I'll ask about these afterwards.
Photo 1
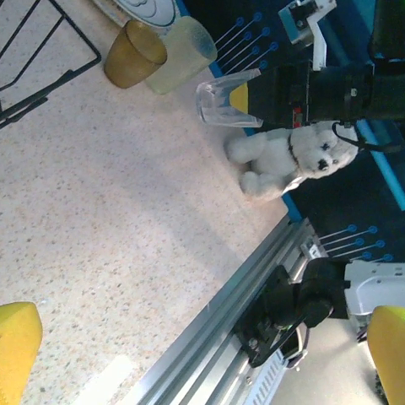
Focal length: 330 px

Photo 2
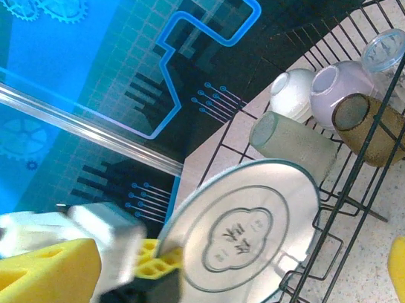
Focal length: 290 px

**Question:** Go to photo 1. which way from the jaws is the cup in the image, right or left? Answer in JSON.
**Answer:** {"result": "left"}

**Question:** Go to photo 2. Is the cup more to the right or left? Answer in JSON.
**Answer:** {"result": "right"}

